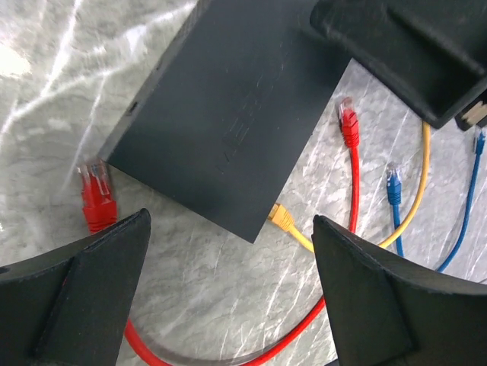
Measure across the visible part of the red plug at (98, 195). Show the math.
Actual size ≈ 1.3 cm
Endpoints: (83, 200), (111, 192)
Size in pixels = √((111 − 83)² + (200 − 192)²) = 29 px
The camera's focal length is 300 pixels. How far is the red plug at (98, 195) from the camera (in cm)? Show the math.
Distance from the camera = focal length × actual size / size in pixels = 300 × 1.3 / 29 = 13.4 cm
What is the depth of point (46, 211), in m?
0.141
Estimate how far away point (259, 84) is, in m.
0.166
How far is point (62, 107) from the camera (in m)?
0.137
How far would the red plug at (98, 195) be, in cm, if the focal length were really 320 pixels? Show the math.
Distance from the camera = focal length × actual size / size in pixels = 320 × 1.3 / 29 = 14.3 cm
